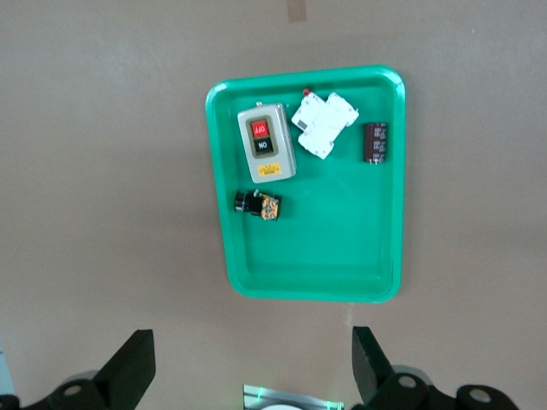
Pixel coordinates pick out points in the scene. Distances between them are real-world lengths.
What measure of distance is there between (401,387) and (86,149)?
59.3 centimetres

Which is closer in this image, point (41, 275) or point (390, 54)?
point (390, 54)

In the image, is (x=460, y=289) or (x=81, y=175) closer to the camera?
(x=460, y=289)

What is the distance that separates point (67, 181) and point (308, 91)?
0.45m

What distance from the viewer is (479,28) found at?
39.1cm

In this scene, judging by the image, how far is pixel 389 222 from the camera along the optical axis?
46.2cm

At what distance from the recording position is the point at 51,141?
1.859ft

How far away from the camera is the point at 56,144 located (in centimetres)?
56.6

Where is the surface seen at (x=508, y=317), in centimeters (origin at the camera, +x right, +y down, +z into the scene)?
(34.9, 16.8, 49.0)

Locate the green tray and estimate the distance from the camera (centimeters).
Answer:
[343, 256], 51.4 centimeters

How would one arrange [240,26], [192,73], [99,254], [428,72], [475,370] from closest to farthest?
[428,72] < [240,26] < [192,73] < [475,370] < [99,254]

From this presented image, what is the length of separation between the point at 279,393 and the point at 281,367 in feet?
0.22

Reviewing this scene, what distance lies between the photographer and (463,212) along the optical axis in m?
0.46

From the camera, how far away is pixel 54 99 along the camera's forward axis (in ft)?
1.77

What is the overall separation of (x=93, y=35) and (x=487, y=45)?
53.3 cm

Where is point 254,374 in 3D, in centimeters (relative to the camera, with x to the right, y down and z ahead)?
(-3.5, 32.3, 63.1)

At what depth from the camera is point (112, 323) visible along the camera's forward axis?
66.8 cm

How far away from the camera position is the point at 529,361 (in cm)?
50.4
